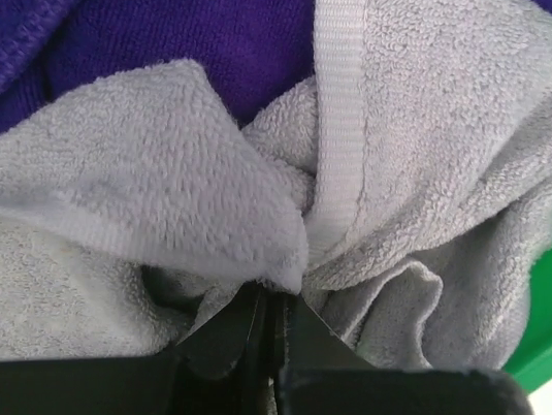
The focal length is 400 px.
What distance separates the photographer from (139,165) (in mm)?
93

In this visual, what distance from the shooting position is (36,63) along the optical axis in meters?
0.10

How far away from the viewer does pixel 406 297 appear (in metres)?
0.13

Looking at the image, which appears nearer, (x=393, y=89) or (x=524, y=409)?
(x=524, y=409)

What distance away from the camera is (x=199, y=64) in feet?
0.34

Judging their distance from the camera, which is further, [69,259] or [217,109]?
[69,259]

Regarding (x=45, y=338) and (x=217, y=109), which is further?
(x=45, y=338)

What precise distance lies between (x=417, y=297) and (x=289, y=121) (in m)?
0.07

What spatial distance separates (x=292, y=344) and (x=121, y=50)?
8.1 cm

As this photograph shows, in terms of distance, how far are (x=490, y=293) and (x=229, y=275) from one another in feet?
0.26

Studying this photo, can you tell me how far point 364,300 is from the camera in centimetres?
12.6

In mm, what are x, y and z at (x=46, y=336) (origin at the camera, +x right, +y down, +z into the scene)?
(-77, 43, 138)

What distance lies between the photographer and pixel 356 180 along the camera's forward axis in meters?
0.10

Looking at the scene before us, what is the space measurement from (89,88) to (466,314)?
123mm

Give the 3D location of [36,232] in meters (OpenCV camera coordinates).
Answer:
(-0.068, 0.007, 0.118)

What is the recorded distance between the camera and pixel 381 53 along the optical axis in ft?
0.34

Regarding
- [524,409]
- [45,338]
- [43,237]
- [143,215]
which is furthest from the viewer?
[45,338]

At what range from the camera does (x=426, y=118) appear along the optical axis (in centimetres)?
10.6

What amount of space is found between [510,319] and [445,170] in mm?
48

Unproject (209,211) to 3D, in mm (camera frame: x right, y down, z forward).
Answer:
(-15, 1, 95)

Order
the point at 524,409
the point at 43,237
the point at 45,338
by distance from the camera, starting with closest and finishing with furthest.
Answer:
the point at 524,409
the point at 43,237
the point at 45,338

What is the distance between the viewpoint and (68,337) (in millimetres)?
137
